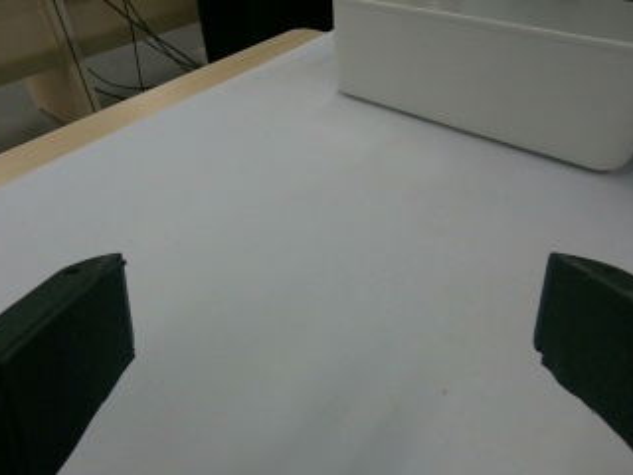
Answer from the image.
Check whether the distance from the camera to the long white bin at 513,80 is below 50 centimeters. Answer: yes
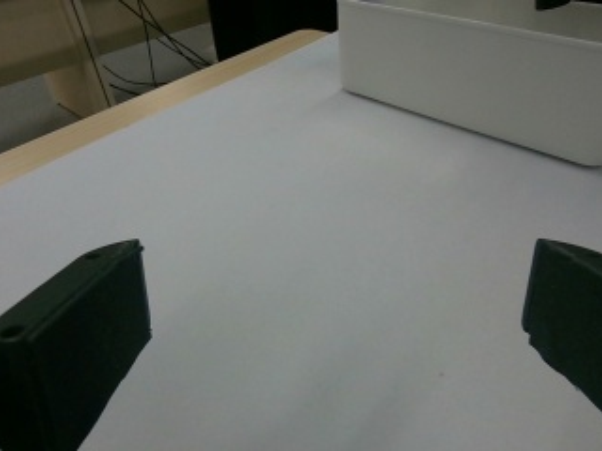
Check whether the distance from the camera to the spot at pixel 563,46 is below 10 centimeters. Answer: no
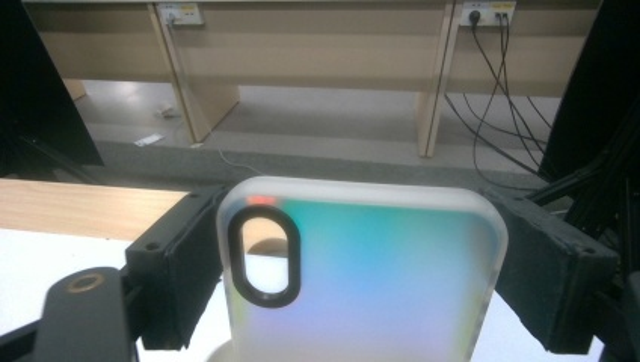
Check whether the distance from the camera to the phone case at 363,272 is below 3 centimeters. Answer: no
